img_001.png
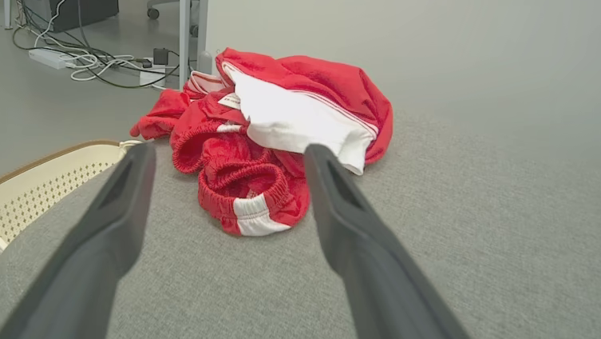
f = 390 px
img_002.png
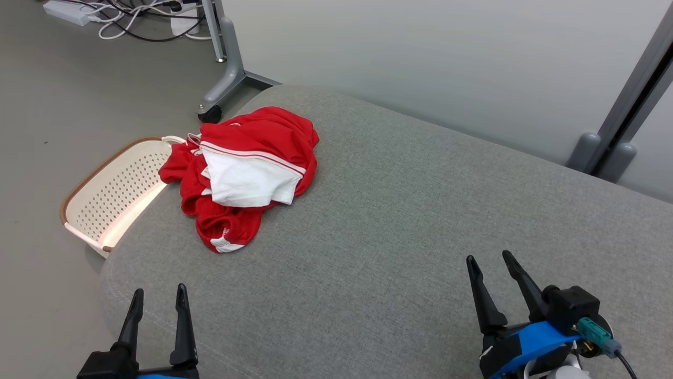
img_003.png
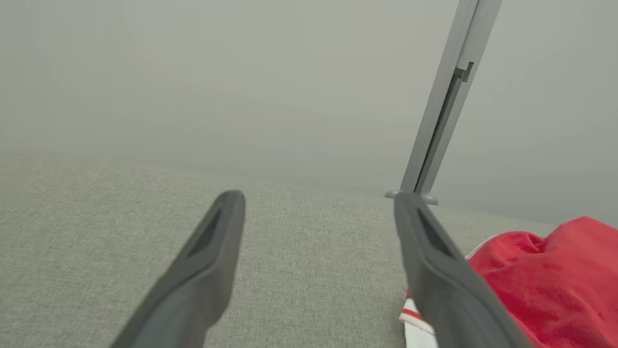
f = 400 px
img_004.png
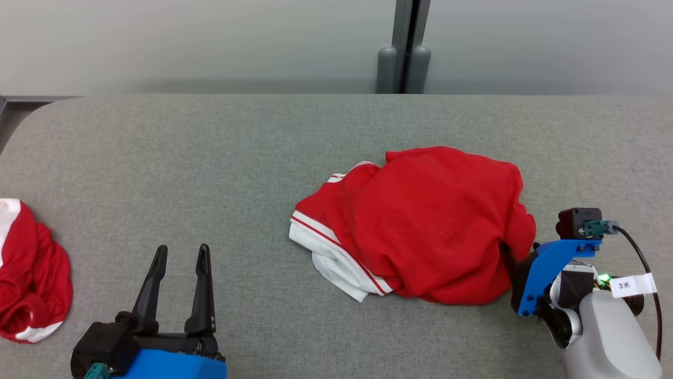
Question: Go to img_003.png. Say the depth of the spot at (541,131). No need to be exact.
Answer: 72 centimeters

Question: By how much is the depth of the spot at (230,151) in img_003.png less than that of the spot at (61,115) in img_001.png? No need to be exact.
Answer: 50 centimeters

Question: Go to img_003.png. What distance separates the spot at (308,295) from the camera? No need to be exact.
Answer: 28 centimeters

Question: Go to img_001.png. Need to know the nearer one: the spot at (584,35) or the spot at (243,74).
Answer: The spot at (243,74)

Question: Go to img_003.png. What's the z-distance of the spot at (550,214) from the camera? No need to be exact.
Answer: 79 centimeters

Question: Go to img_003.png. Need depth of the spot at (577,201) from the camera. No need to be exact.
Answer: 77 centimeters

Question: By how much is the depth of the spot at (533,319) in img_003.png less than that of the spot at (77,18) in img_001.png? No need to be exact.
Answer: 161 centimeters

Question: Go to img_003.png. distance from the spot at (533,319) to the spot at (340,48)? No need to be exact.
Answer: 53 centimeters

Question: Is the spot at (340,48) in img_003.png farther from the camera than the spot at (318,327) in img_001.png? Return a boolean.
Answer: True

